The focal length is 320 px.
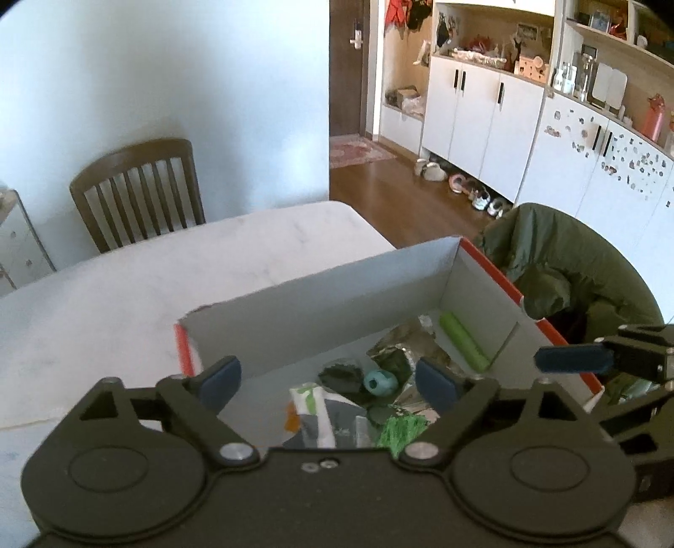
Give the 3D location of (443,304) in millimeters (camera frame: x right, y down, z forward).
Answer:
(134, 21, 361)

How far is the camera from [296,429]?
9.01 inches

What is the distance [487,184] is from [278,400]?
81.66 inches

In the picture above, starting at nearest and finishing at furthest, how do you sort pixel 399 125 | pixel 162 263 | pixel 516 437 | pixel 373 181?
pixel 516 437, pixel 162 263, pixel 373 181, pixel 399 125

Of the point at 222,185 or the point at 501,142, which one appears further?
the point at 501,142

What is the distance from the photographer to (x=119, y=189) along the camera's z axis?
2.829 ft

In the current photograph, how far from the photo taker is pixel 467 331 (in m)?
0.329

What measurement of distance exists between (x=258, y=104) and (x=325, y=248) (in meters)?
0.844

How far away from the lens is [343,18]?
198.7cm

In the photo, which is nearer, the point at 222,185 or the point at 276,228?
the point at 276,228

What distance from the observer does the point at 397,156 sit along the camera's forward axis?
257.2 cm

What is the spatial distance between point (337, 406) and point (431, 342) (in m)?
0.120

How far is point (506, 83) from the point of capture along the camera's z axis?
1.366m

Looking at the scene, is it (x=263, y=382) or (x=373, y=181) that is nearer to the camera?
(x=263, y=382)

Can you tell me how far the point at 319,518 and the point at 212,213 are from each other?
50.78 inches

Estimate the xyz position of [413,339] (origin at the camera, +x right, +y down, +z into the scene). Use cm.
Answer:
(7.9, 5.1, 29.5)

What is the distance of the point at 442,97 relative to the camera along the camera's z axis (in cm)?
187.2

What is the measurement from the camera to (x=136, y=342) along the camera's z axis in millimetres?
329

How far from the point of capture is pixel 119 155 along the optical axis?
772 millimetres

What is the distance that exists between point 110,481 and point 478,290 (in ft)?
1.051

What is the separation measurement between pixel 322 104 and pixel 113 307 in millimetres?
1064

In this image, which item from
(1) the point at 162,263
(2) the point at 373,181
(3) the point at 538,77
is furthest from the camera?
(2) the point at 373,181

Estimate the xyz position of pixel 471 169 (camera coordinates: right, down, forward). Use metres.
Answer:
(0.976, -0.822, 1.926)
